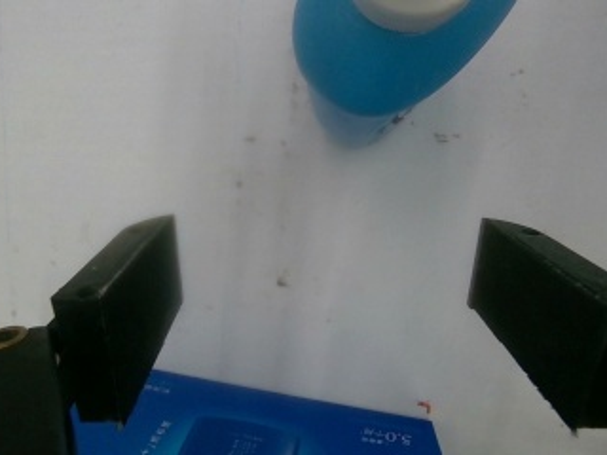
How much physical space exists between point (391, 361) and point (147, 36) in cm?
28.3

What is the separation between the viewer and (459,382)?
291 mm

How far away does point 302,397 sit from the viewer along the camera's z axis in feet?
0.998

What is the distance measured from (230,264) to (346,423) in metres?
0.135

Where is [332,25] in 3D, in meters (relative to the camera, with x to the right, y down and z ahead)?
(0.007, -0.050, 0.103)

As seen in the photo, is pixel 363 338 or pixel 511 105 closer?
pixel 511 105

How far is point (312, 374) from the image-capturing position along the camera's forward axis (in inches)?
11.86

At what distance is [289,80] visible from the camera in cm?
27.2

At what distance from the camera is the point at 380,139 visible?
0.893 ft

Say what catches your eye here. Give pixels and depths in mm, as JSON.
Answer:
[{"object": "bottle", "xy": [395, 57], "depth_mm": 102}]

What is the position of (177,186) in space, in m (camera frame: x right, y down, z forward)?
(-0.091, -0.029, 0.291)

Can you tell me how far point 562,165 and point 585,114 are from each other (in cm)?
3.3

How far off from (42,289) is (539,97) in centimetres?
37.9

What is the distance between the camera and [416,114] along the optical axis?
268 mm

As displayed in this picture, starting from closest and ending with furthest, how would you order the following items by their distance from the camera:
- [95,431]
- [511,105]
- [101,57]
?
[95,431], [511,105], [101,57]

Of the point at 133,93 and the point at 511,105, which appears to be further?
the point at 133,93

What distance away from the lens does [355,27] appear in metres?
0.099

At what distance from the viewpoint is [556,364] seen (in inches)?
3.00
